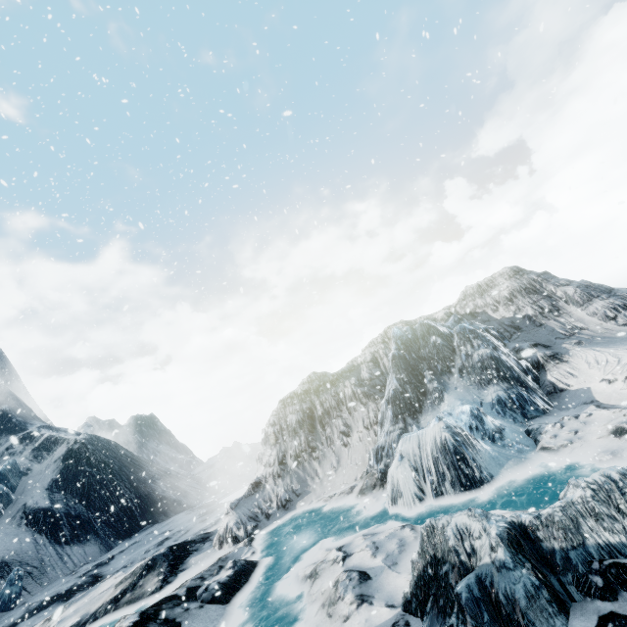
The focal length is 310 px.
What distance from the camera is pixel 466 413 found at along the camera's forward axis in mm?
10062

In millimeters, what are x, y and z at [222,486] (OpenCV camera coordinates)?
(-9286, 17719, 32125)

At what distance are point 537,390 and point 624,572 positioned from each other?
9.09m

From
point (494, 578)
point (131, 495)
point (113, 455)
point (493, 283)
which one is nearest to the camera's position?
point (494, 578)

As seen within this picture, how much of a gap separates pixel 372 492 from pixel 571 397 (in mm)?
6968

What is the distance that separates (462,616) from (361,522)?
633cm

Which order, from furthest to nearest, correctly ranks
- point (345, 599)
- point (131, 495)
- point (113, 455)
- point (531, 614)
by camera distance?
point (113, 455), point (131, 495), point (345, 599), point (531, 614)

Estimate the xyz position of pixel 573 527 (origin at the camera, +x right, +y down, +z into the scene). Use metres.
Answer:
(2.85, 2.34, 3.43)

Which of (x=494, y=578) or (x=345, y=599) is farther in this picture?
(x=345, y=599)

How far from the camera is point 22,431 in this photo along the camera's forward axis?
36469 millimetres

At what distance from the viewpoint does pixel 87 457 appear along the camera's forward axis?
29859 mm

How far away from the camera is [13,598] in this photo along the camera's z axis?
18.8 m

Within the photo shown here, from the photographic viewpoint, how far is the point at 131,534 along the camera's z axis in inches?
1001

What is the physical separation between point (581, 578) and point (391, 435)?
9.28m

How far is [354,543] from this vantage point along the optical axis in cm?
734

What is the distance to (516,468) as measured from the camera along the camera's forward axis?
7465mm

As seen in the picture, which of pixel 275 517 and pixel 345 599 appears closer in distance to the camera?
pixel 345 599

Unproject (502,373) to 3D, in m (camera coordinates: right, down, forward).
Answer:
(6.92, 2.21, 11.51)

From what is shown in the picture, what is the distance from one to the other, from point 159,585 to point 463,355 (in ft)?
47.2

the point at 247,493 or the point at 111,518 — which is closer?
the point at 247,493

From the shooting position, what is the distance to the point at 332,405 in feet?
55.7

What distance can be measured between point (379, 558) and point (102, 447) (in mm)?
35378

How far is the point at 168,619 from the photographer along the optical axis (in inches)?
277
